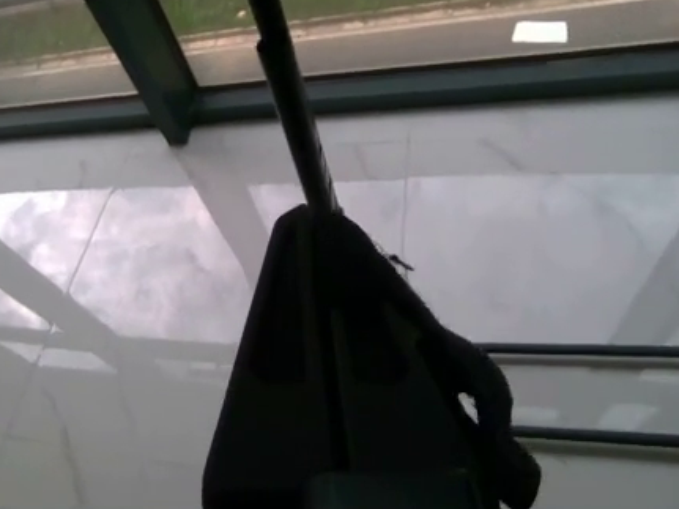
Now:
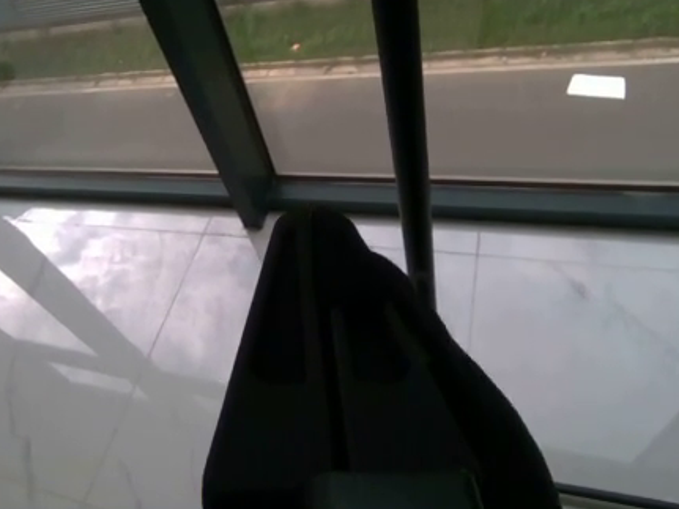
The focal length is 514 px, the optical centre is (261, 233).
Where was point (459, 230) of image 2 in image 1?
[385, 120]
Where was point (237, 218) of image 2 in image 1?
[160, 136]
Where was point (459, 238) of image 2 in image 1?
[386, 128]
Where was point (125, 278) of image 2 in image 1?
[42, 214]
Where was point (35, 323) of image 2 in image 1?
out of view
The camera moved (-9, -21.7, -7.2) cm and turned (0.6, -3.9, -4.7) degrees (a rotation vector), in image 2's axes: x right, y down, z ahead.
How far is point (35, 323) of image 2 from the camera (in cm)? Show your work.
Same point in image 1: out of view, so can't triangulate
Estimated depth: about 147.5 cm
